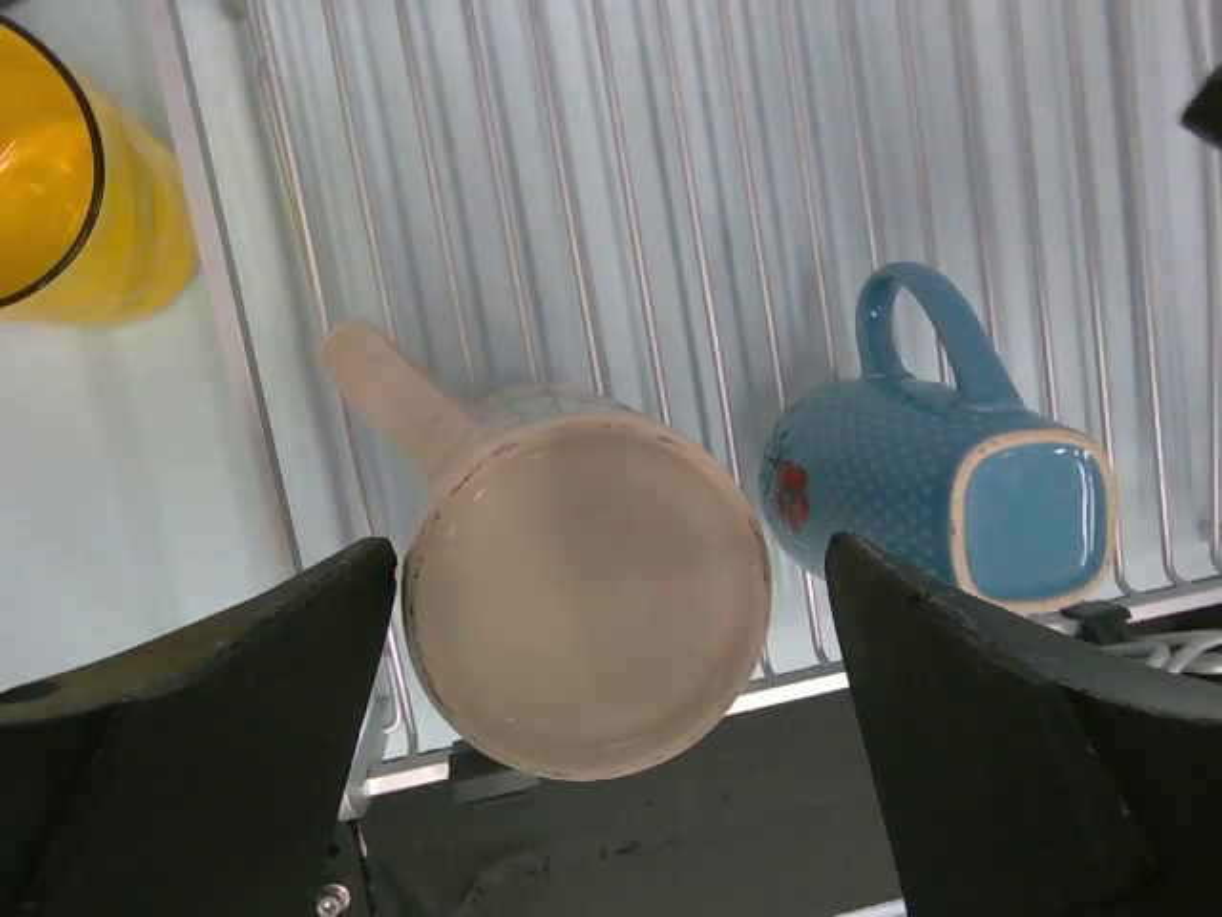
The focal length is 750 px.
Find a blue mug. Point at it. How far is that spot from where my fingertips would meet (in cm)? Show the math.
Where the fingertips would meet: at (608, 553), depth: about 14.9 cm
Blue mug: at (990, 495), depth: about 19.6 cm
Ahead = object depth - fingertip depth = 19.6 - 14.9 = 4.7 cm
Right of the fingertips: about 10.0 cm
Down from the fingertips: about -0.9 cm
Total distance = sqrt(ahead^2 + right^2 + down^2) = sqrt(4.7^2 + 10.0^2 + (-0.9)^2) = 11.1 cm
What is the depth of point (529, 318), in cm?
31.8
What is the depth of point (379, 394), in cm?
18.8
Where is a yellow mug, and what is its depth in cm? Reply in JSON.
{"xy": [96, 224], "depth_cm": 21.4}
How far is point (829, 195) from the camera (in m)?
0.332
